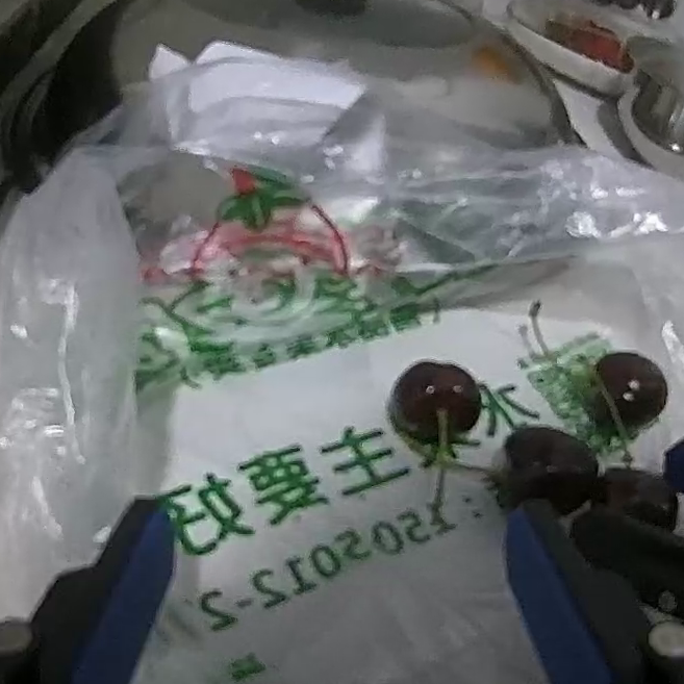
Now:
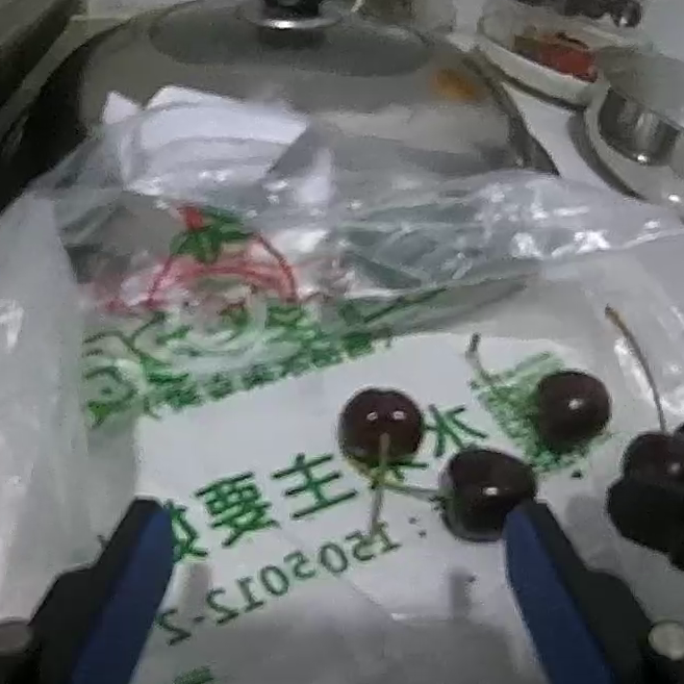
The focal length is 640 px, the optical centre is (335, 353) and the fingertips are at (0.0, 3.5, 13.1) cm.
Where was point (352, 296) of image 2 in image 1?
[405, 269]
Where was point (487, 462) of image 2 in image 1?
[548, 440]
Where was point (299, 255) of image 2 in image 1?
[350, 225]
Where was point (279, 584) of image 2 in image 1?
[330, 565]
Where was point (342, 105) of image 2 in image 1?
[387, 74]
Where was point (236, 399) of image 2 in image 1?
[279, 370]
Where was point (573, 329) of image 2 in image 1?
[616, 312]
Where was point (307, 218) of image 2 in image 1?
[363, 185]
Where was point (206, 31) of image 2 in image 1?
out of view
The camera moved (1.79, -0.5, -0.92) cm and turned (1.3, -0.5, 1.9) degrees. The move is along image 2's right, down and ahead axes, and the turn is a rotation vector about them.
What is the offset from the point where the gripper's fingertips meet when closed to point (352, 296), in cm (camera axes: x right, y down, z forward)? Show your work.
Match in image 1: (405, 269)
Lens distortion: small
Without the rotation = (405, 269) rotated by (-1.3, 0.5, -1.9) degrees = (408, 281)
Disparity in x = 408 - 352 = 56 px
Pixels from centre = 408 - 335 = 73 px
Depth = (focal length * move right - pixels from centre * move ahead) / disparity = (640 * 1.79 - 73 * (-0.92)) / 56 = (1145.6 - (-67.16)) / 56 = 1212.76 / 56 = 21.7 cm
Right of the camera = (x - centre x) * depth / focal length = (352 - 335) * 21.7 / 640 = 0.6 cm
Down from the camera = (y - centre y) * depth / focal length = (296 - 353) * 21.7 / 640 = -1.9 cm
From the fingertips = (right, down, depth) - fingertips = (0.6, -1.9, 21.7) - (0.0, 3.5, 13.1) = (0.6, -5.4, 8.6) cm
Is that point where the fingertips would close? no
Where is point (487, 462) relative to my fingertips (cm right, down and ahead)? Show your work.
Match in image 1: (548, 440)
Lens distortion: too large to triangulate
Depth by eye ≈ 18.3 cm
Right of the camera ≈ 4.5 cm
Down from the camera ≈ 3.2 cm
From the fingertips = (right, down, depth) - fingertips = (4.5, 3.2, 18.3) - (0.0, 3.5, 13.1) = (4.5, -0.3, 5.2) cm
Is that point where the fingertips would close? no
